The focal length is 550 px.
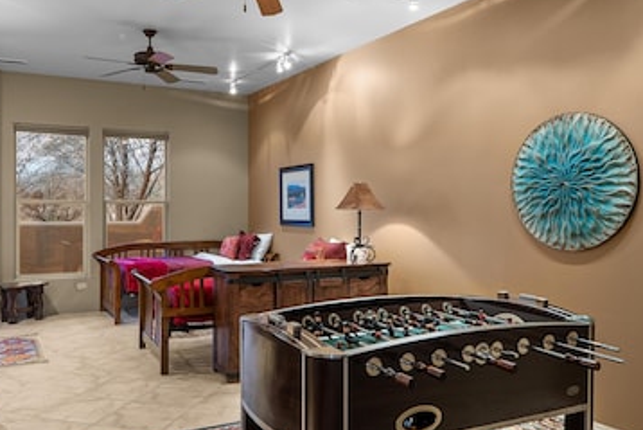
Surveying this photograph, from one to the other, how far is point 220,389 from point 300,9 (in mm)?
3267

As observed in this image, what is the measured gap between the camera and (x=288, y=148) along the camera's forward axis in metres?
7.30

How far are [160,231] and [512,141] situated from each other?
17.4 feet

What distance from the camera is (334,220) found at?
20.8 feet

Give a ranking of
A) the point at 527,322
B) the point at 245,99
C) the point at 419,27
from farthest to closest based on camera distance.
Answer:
the point at 245,99 → the point at 419,27 → the point at 527,322

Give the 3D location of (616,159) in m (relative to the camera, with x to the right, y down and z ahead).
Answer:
(1.82, -0.34, 3.56)

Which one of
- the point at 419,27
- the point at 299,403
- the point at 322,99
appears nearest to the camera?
the point at 299,403

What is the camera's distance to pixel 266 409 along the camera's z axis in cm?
220

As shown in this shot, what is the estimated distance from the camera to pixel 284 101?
7.40 m

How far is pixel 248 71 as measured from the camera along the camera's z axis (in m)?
6.99

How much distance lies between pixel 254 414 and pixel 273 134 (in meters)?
5.72

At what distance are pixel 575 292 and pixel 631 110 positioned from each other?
1.21m

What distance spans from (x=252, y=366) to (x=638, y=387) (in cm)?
254

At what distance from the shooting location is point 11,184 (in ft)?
22.4

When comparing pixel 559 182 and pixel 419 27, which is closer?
pixel 559 182

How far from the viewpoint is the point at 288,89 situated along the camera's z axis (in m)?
7.32

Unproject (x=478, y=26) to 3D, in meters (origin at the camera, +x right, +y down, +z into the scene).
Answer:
(1.25, -1.51, 4.57)

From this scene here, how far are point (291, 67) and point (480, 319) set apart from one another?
4.79 m

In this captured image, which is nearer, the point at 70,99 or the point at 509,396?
the point at 509,396

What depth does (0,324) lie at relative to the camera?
6.34m

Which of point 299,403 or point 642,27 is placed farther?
point 642,27

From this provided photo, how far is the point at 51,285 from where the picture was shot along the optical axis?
23.0 ft

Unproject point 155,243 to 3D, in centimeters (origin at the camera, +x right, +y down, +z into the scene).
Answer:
(-237, 41, 769)
